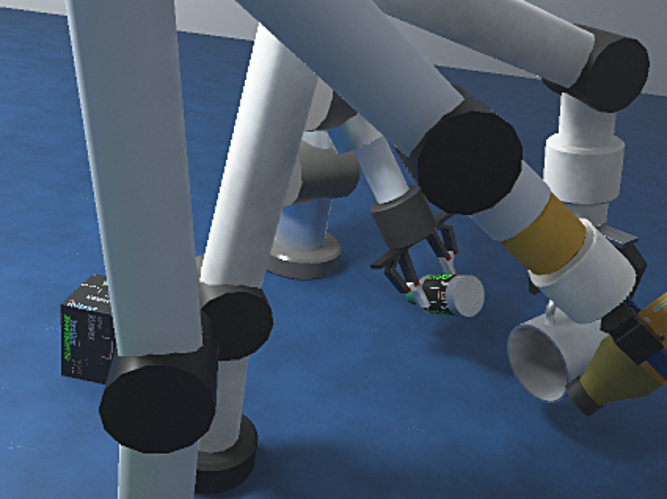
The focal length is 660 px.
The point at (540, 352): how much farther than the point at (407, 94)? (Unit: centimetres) 37.9
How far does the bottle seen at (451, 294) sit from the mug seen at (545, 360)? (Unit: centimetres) 13.6
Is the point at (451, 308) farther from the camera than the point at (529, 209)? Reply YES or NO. YES
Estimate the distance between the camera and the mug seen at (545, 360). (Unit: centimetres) 77.3
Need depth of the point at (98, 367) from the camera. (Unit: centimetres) 71.1
